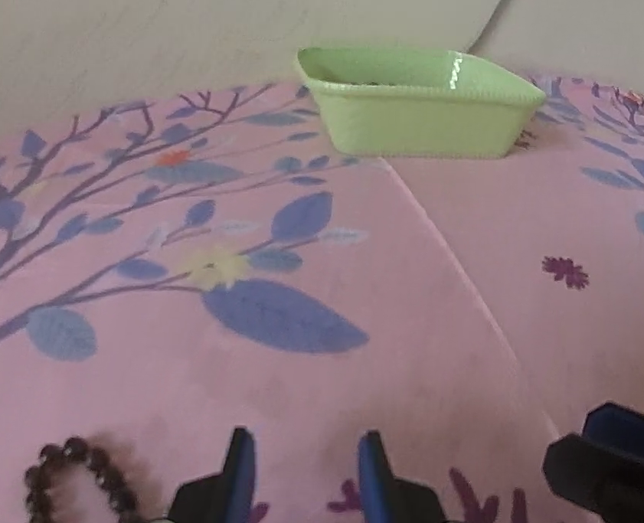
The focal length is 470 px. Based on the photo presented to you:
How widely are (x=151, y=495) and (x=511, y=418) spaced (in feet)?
0.415

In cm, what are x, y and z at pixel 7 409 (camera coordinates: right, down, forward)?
(-12.5, 5.4, 15.0)

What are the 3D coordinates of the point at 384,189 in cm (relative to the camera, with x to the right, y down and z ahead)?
(3.7, -4.3, 27.7)

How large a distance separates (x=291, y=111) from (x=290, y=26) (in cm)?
9.3

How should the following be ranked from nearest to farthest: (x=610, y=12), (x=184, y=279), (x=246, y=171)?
1. (x=184, y=279)
2. (x=246, y=171)
3. (x=610, y=12)

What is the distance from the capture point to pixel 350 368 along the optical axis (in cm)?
17.1

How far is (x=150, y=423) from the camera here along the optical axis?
0.492 ft

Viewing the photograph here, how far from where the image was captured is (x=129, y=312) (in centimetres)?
19.3

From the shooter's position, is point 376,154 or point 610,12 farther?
point 610,12

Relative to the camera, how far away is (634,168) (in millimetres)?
347

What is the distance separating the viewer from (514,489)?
13.1 cm

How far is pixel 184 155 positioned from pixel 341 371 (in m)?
0.219

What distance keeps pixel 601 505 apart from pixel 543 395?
0.245 ft

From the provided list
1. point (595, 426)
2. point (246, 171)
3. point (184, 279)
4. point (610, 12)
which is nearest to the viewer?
point (595, 426)

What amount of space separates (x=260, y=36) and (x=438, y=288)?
31.9 cm

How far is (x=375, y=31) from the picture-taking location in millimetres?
428

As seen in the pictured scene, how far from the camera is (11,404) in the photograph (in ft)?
0.498

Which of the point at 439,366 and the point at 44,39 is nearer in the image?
the point at 439,366

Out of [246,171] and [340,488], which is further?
[246,171]

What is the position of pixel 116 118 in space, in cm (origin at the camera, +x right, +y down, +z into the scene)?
(-18.6, -13.9, 39.7)

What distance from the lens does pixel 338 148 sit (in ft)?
1.065

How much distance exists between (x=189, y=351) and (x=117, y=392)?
0.108 feet

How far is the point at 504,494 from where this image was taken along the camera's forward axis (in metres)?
0.130
